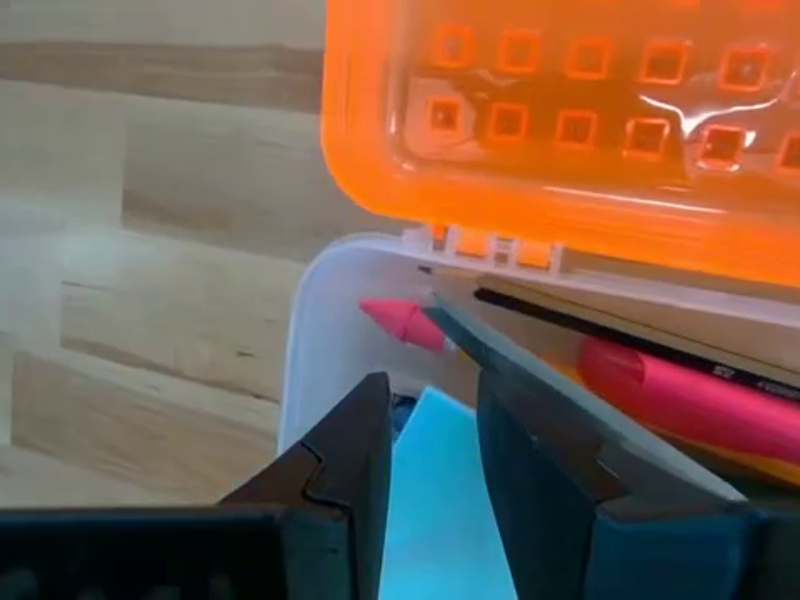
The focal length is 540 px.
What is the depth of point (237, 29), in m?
0.160
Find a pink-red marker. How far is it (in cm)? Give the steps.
Position in the image: (680, 409)
Endpoints: (737, 451), (756, 393)
Span in the image = sqrt((756 - 737)^2 + (451 - 393)^2) = 61 px
Physical span: about 1.6 cm
Depth = focal length * physical span / span in the image = 540 * 1.6 / 61 = 14.2 cm
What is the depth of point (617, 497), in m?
0.060
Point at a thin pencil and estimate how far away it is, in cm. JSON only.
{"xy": [597, 325], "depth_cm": 14.4}
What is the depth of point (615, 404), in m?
0.142
